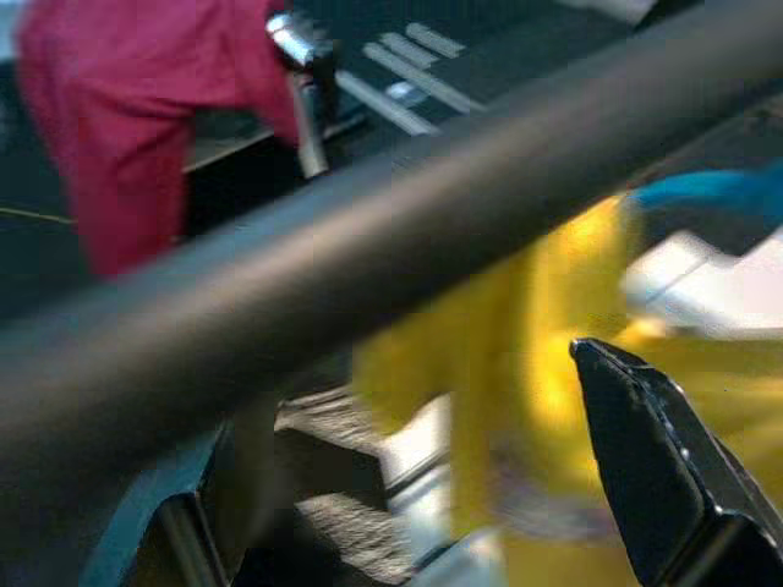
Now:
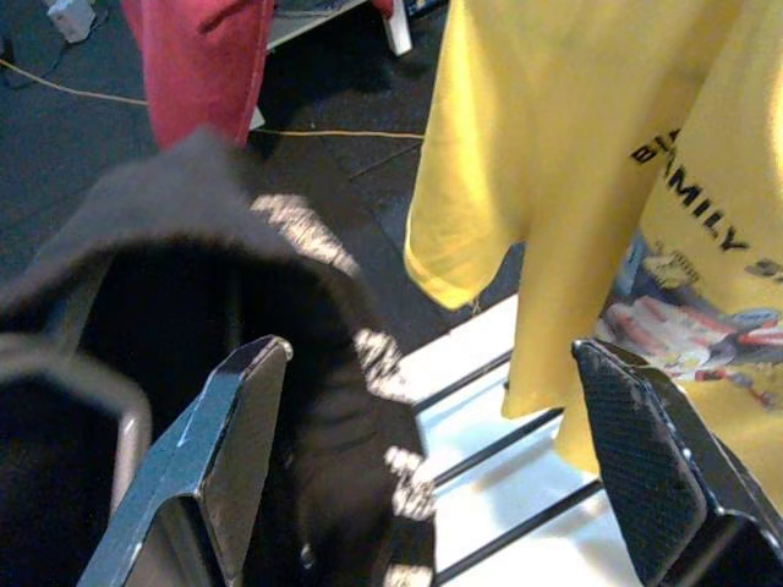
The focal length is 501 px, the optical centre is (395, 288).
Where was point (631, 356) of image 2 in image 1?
on the gripper
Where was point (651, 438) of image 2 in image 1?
on the gripper
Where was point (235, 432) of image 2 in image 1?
on the gripper
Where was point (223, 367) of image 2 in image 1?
on the gripper
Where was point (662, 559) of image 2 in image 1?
on the gripper
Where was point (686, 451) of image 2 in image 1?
on the gripper
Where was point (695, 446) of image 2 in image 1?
on the gripper
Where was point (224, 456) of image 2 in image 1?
on the gripper
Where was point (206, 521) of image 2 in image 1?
on the gripper
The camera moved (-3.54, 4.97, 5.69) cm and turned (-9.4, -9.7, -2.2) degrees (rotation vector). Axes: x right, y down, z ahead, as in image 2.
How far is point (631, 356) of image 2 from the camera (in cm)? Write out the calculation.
Match in image 1: it moves with the camera, so can't triangulate
Depth ≈ 9.6 cm
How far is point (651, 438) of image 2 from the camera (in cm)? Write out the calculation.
Match in image 1: it moves with the camera, so can't triangulate
Depth ≈ 7.8 cm
